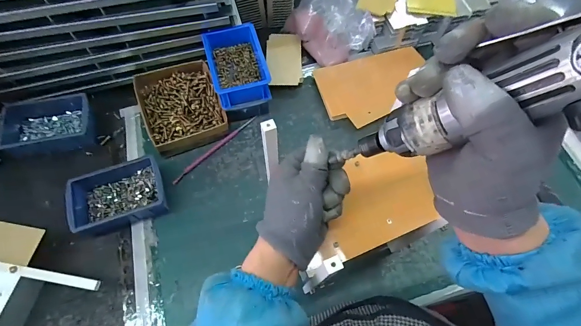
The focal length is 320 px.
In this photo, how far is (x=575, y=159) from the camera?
59.6 cm

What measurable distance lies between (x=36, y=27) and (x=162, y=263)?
1.491 ft

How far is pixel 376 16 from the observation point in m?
0.642

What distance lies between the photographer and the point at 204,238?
0.534m

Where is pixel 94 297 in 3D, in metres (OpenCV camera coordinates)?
(-0.298, 0.206, 0.480)

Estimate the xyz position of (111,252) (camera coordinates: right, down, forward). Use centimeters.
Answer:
(-29.5, 14.8, 51.9)

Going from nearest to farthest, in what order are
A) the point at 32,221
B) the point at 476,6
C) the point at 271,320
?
the point at 271,320 < the point at 32,221 < the point at 476,6

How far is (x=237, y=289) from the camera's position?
0.267m

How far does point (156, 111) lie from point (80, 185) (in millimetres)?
183

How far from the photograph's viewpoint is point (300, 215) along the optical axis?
288mm

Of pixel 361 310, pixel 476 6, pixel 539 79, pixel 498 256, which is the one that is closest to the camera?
pixel 539 79

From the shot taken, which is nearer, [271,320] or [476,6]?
[271,320]

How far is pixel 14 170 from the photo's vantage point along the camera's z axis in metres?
0.588

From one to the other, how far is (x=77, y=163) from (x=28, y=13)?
0.256m

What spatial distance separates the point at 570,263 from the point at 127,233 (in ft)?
1.853

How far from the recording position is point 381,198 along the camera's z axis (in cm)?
49.2

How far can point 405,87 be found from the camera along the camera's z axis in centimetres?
20.8

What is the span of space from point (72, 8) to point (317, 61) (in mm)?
453

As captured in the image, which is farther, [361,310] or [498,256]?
[361,310]

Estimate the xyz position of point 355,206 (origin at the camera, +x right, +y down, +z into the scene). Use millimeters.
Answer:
(103, 69, 497)

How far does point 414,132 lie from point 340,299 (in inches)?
14.33

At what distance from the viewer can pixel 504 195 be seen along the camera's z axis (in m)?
0.185
